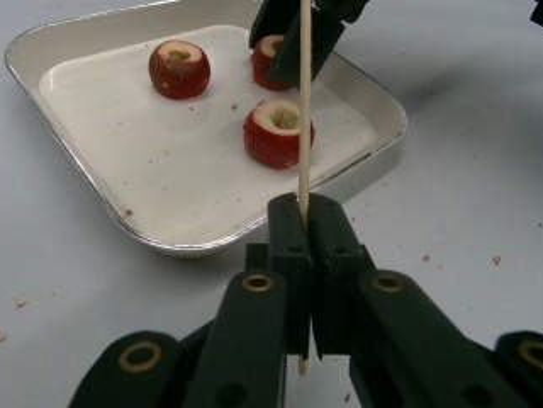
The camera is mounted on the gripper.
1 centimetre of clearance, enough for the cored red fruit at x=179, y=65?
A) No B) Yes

A

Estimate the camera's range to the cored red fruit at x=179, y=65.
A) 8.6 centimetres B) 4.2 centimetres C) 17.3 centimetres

C

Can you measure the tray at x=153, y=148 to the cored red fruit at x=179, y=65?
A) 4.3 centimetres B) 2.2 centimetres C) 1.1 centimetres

A

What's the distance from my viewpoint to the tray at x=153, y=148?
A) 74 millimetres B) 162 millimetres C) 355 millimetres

B

